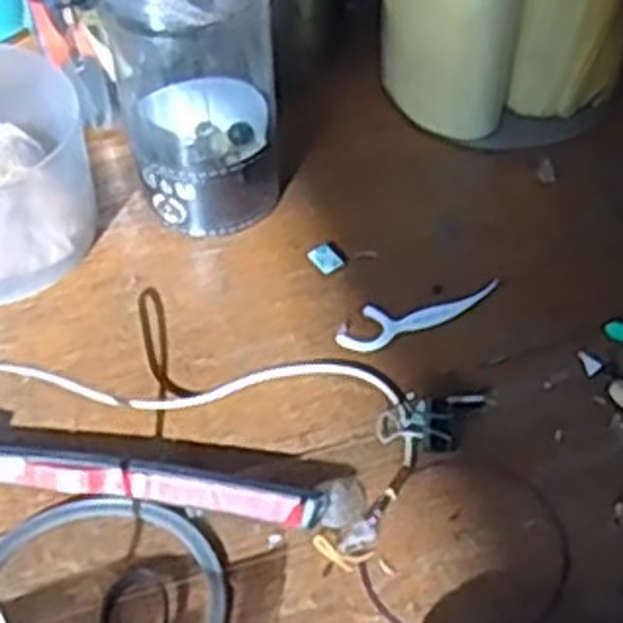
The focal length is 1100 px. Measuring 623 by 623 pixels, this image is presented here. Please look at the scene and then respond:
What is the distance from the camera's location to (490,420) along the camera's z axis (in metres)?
0.420

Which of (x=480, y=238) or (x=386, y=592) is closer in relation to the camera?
(x=386, y=592)

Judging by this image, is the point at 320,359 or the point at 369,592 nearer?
the point at 369,592

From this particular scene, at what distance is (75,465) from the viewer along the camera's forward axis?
1.305ft

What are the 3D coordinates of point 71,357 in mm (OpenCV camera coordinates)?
(-94, 18, 448)

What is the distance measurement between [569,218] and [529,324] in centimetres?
7.1

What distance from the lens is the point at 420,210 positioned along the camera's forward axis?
0.502 meters

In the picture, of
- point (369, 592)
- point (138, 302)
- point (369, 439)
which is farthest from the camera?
point (138, 302)

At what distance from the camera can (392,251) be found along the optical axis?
484 millimetres

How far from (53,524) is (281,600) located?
8.6 cm

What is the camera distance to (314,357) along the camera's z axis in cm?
44.6

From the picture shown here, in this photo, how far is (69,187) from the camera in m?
0.477

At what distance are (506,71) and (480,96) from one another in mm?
17

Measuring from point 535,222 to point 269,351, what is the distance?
13.9cm

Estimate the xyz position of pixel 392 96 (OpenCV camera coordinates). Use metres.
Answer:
(0.041, -0.106, 0.546)

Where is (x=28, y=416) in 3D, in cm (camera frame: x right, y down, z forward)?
(-10.6, 4.0, 43.1)

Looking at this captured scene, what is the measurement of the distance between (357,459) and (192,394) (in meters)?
0.071

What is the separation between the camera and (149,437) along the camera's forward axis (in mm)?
422

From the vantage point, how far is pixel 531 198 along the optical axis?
506mm

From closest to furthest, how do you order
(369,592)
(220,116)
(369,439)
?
(369,592) < (369,439) < (220,116)

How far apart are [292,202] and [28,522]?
0.189m

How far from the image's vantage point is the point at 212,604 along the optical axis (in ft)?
1.225

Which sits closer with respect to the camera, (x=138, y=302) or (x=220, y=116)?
(x=138, y=302)
